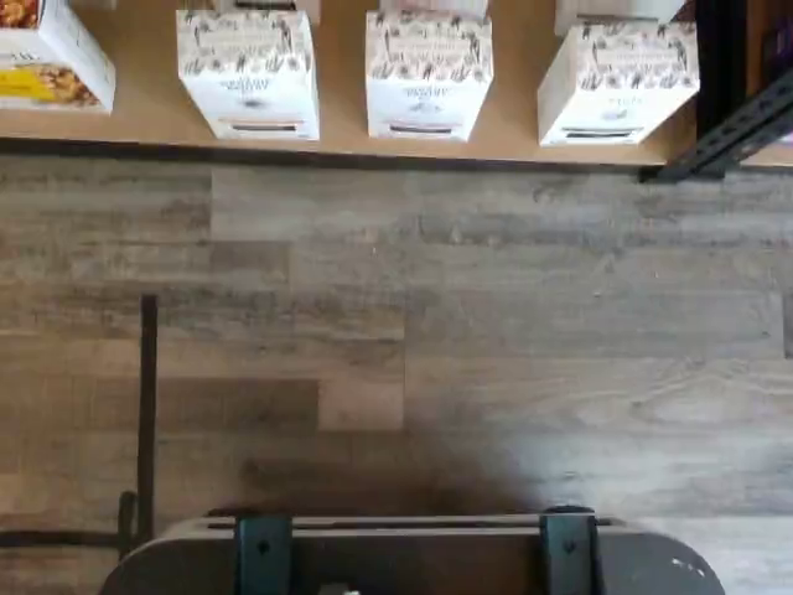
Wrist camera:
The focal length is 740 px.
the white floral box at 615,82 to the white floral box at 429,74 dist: 18.0 cm
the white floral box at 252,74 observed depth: 71.0 cm
